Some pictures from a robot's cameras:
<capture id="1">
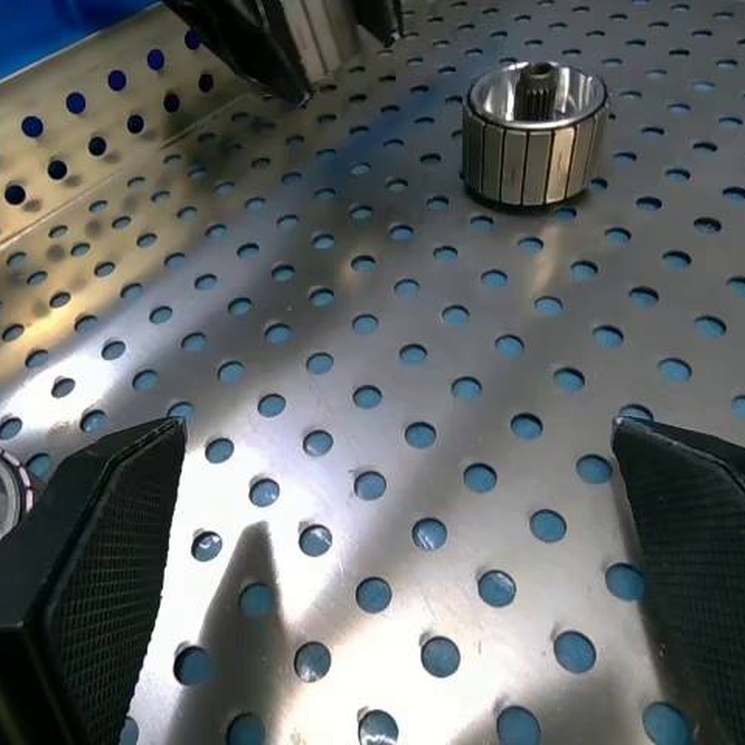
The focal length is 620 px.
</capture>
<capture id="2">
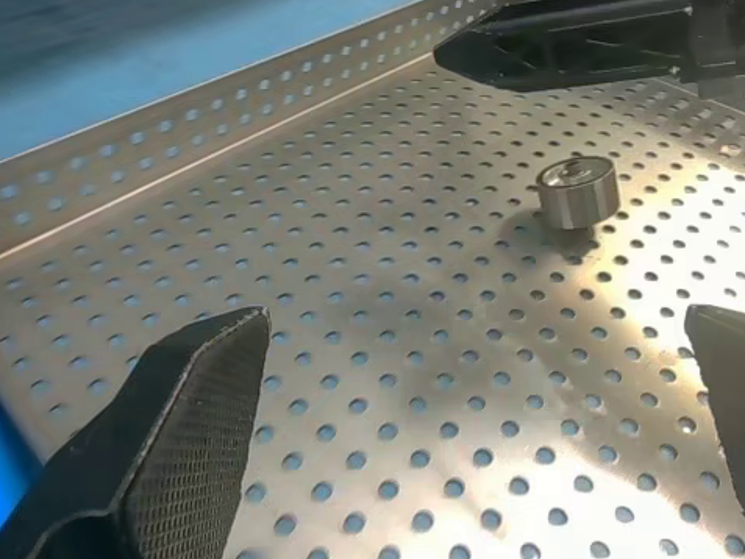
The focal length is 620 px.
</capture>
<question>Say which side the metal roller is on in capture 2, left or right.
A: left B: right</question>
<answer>B</answer>
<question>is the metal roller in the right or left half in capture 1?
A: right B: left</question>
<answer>A</answer>
